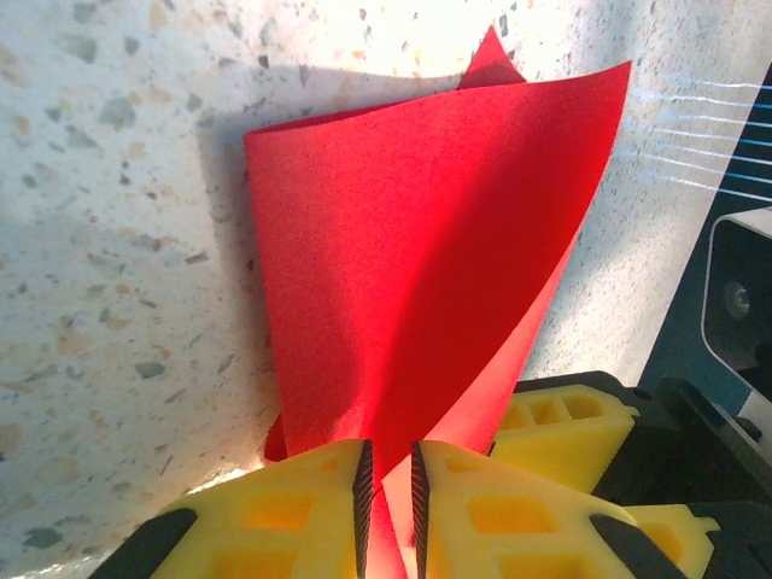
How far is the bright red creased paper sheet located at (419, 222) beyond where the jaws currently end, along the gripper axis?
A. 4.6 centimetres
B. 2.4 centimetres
B

